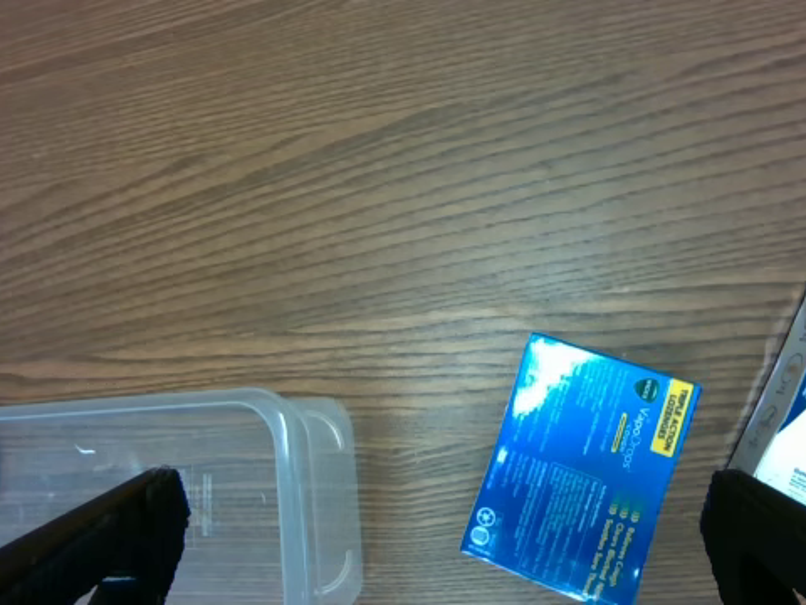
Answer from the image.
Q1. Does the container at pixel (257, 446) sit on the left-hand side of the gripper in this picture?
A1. Yes.

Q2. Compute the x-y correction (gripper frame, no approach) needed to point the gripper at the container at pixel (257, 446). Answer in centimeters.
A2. 10.6 centimeters to the left; 13.9 centimeters down.

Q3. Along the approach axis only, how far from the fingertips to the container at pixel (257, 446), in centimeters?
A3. Around 18.2 centimeters.

